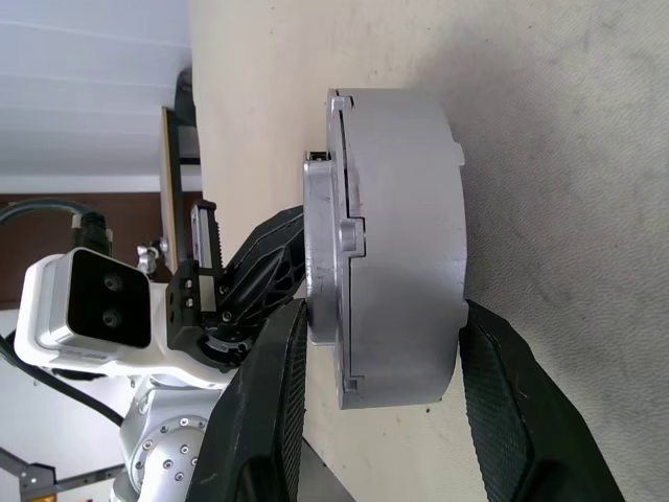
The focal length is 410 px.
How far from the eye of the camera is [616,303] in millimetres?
91

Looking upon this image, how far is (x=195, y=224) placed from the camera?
20.2cm

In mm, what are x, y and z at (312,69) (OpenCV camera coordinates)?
(-11, -102, 231)

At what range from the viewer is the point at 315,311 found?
93 mm

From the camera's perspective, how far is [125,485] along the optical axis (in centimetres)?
24.4

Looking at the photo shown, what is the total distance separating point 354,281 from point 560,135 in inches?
2.52

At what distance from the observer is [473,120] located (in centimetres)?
12.5

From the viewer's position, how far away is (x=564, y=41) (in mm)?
97

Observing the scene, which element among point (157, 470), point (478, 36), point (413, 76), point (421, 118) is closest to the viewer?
point (421, 118)

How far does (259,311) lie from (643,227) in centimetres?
13.1

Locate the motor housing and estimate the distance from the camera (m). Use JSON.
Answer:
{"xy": [402, 231], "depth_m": 0.079}

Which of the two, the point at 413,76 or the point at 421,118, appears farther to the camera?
the point at 413,76

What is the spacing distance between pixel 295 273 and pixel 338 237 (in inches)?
2.98

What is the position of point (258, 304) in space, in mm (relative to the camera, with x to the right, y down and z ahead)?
(-29, 22, 167)

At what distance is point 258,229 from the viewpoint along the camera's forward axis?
0.161m

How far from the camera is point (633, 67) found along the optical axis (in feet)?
0.276

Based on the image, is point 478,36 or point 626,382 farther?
point 478,36

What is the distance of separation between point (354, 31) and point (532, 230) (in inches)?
5.05
